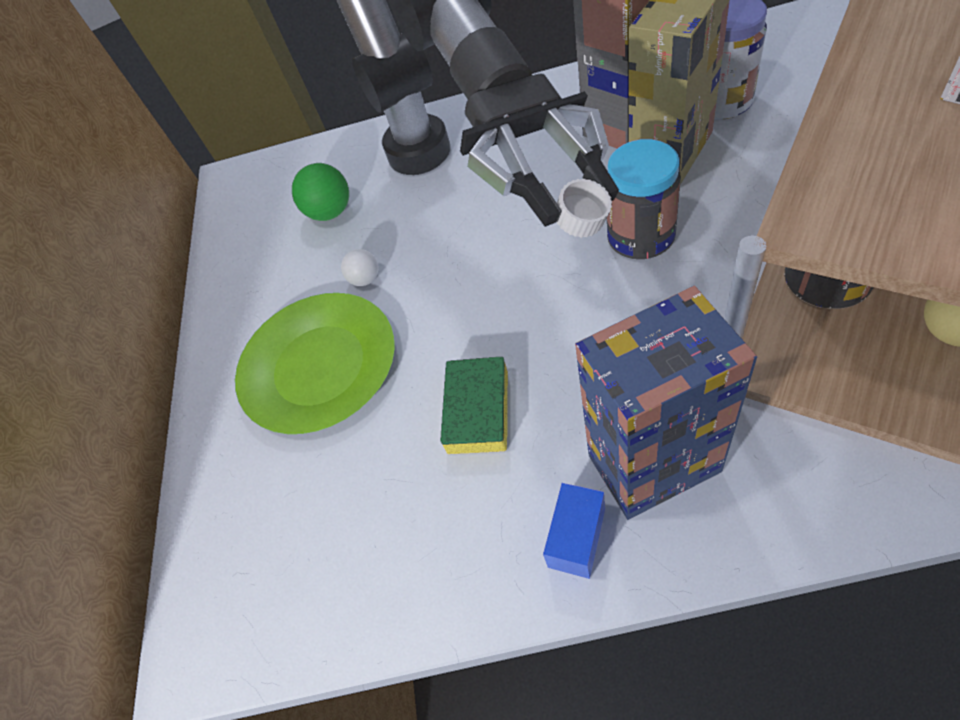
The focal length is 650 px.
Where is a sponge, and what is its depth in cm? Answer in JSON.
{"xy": [475, 406], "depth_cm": 57.5}
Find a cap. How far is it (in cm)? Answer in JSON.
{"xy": [583, 207], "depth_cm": 48.4}
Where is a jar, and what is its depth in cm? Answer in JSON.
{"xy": [644, 199], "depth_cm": 59.1}
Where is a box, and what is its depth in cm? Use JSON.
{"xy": [676, 73], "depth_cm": 59.5}
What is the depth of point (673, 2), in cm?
59.1
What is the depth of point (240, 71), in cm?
186.0
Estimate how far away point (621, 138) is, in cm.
73.9
